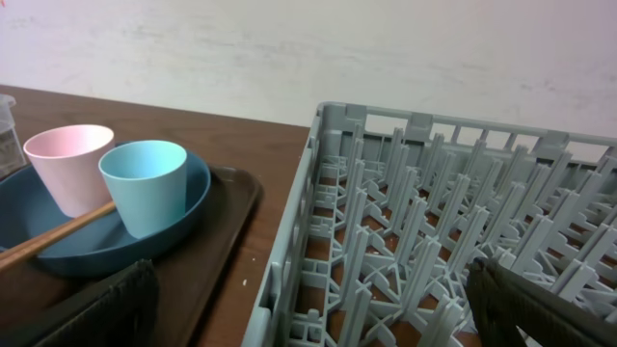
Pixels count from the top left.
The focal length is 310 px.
Please say distance from gripper finger tip until the chopstick. Report lengths in inches. 9.7 inches
which way to nudge the arm for the brown tray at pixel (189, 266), left or right left
quick check: the pink cup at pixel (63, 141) left or right of the tool tip left
